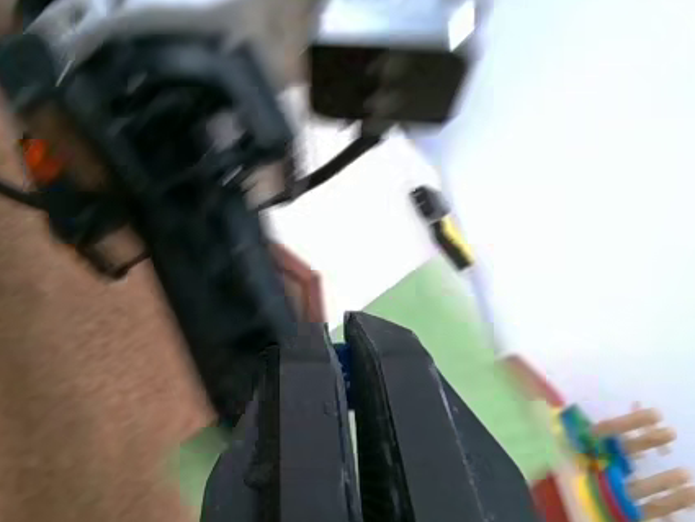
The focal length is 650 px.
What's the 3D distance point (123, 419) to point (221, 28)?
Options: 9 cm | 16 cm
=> 16 cm
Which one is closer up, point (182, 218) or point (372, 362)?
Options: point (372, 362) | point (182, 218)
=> point (372, 362)
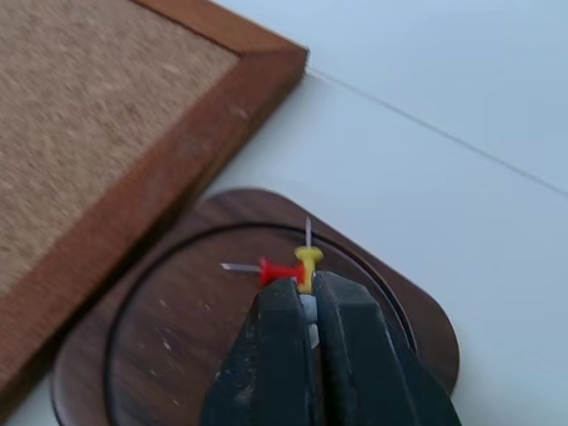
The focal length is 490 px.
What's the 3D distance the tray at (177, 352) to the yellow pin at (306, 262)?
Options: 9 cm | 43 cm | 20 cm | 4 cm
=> 4 cm
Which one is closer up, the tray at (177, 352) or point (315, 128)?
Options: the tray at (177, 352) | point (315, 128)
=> the tray at (177, 352)
